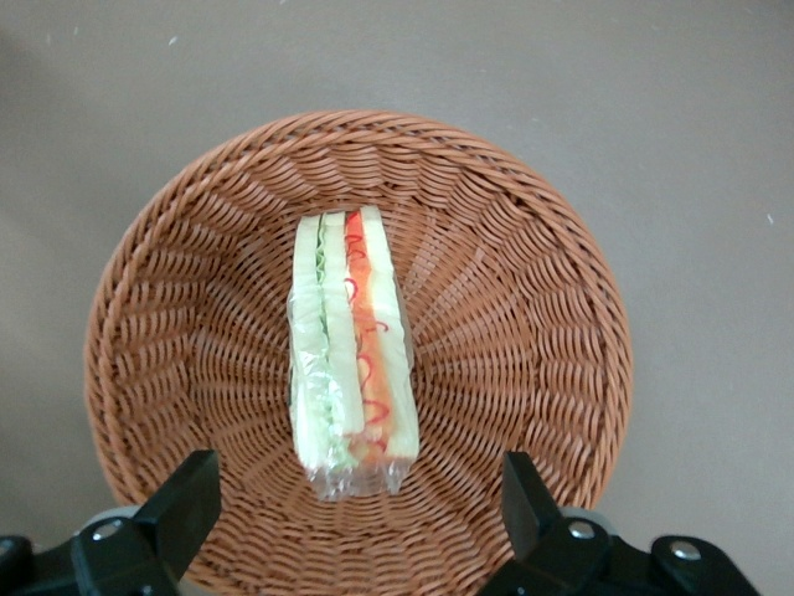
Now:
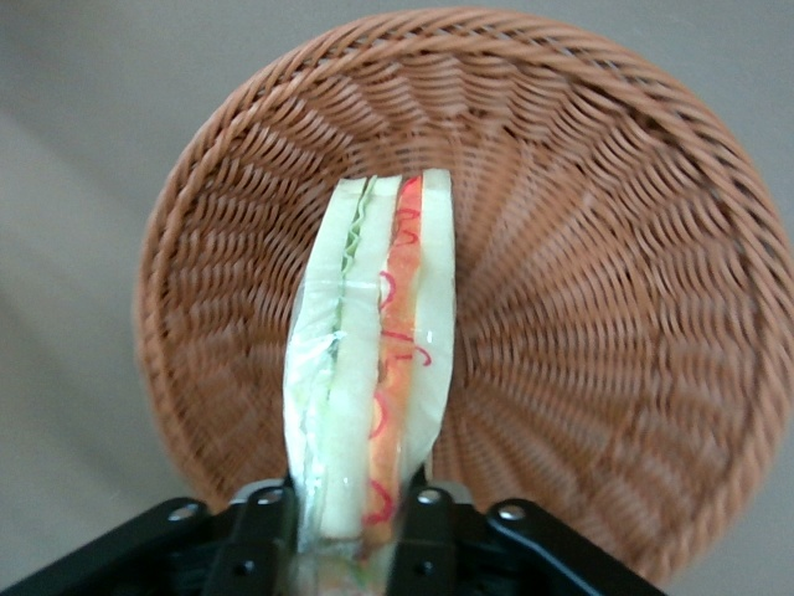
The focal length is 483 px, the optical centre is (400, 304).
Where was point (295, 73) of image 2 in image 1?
[243, 153]
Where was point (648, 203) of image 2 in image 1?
[523, 257]
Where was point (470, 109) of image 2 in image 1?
[386, 183]
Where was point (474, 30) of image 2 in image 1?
[388, 128]
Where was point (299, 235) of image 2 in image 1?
[240, 283]
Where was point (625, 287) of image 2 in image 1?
[511, 322]
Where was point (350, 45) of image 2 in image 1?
[290, 133]
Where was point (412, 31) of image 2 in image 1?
[340, 125]
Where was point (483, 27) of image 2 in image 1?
[395, 126]
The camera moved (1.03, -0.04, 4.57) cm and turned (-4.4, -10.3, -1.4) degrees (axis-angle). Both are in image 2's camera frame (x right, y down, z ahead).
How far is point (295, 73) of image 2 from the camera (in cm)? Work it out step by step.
Match in image 1: (243, 153)
Lens distortion: small
With the camera's turn undone = (243, 153) rotated by (4.4, 10.3, 1.4) degrees = (336, 115)
Disparity in y = 115 - 73 = 42 px
Pixels from centre = 115 - 304 = -189 px
Depth = (focal length * move down - pixels from centre * move ahead) / disparity = (483 * (-0.04) - (-189) * 4.57) / 42 = (-19.32 - (-863.73)) / 42 = 844.41 / 42 = 20.1 cm
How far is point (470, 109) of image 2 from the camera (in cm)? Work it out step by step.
Match in image 1: (386, 183)
Lens distortion: small
With the camera's turn undone = (386, 183) rotated by (4.4, 10.3, 1.4) degrees = (478, 142)
Disparity in y = 142 - 109 = 33 px
Pixels from centre = 142 - 304 = -162 px
Depth = (focal length * move down - pixels from centre * move ahead) / disparity = (483 * (-0.04) - (-162) * 4.57) / 33 = (-19.32 - (-740.34)) / 33 = 721.02 / 33 = 21.8 cm
